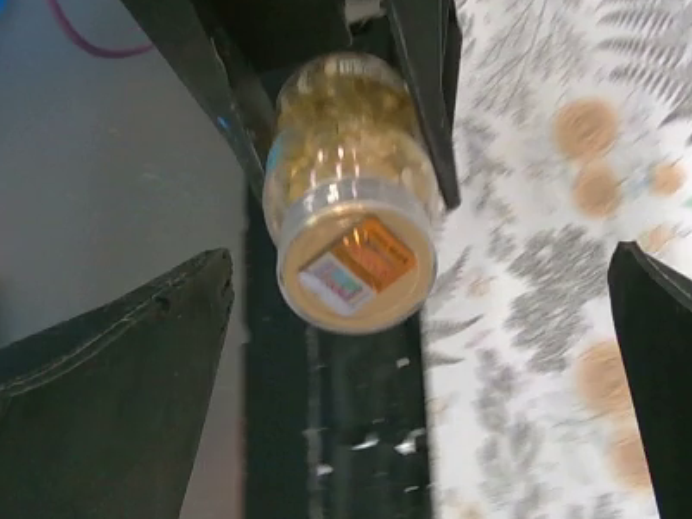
gripper opening for the jar near (349,187): 48 millimetres.
